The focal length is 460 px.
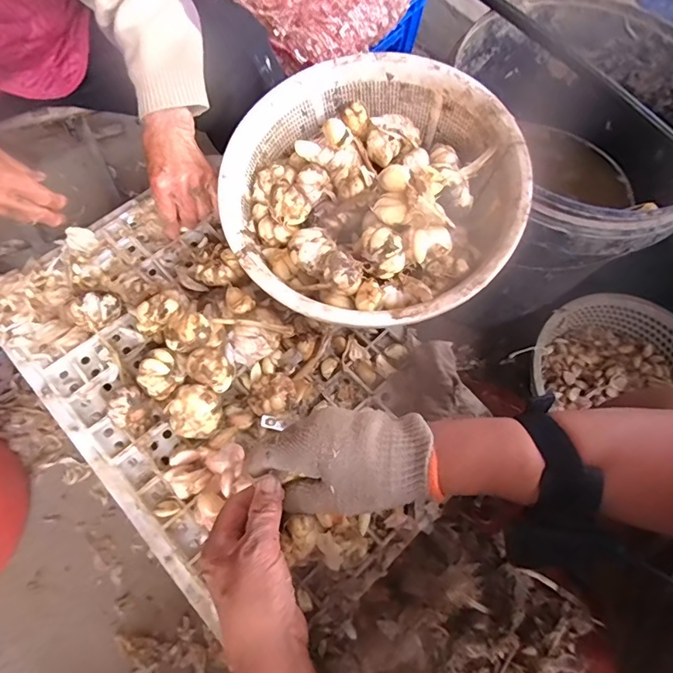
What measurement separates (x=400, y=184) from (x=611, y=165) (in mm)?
520

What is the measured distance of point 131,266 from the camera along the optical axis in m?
0.547

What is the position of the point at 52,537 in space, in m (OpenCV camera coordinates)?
(-0.437, 0.309, 0.709)

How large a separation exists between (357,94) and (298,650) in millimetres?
548

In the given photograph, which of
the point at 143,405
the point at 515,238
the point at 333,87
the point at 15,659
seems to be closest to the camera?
the point at 515,238

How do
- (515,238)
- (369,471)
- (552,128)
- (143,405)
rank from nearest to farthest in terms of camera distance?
(369,471)
(515,238)
(143,405)
(552,128)

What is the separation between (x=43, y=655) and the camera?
25.63 inches

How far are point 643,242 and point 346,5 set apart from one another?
54.5 centimetres

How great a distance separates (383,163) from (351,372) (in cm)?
24.0

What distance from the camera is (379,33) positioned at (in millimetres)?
734

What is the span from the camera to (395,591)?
0.560m

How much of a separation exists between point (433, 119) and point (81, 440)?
0.530 metres

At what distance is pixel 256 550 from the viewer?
1.016 ft

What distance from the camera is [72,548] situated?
0.709m

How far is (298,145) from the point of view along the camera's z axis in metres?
0.497

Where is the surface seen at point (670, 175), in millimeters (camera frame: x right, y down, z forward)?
(517, -249, 714)

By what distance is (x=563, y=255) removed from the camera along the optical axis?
57.4 cm

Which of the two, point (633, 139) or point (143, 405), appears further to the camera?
point (633, 139)

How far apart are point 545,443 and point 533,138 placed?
0.650m

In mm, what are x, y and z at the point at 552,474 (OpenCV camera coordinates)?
(142, 90, 302)

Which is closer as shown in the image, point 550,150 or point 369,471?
point 369,471

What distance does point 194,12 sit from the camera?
1.703 ft

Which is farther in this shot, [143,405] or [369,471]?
[143,405]
